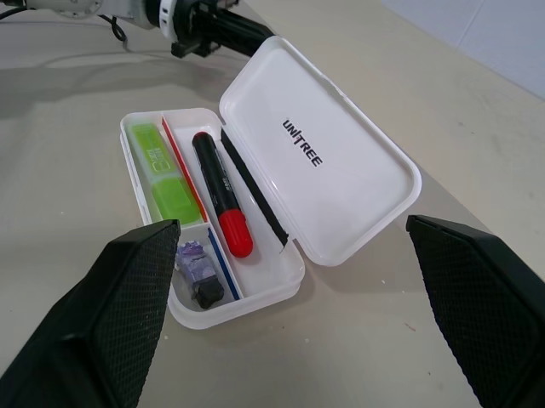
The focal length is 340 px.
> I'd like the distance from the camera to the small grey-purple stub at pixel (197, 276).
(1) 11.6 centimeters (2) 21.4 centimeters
(2) 21.4 centimeters
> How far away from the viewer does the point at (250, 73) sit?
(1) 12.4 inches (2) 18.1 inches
(1) 12.4 inches
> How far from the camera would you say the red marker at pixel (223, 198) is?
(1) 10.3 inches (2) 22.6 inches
(1) 10.3 inches
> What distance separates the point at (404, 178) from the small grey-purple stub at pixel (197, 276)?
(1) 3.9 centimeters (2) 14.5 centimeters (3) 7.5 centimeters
(2) 14.5 centimeters
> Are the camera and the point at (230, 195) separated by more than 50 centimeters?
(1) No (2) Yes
(1) No
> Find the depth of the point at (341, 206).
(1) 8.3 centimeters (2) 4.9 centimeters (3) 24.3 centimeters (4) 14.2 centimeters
(3) 24.3 centimeters
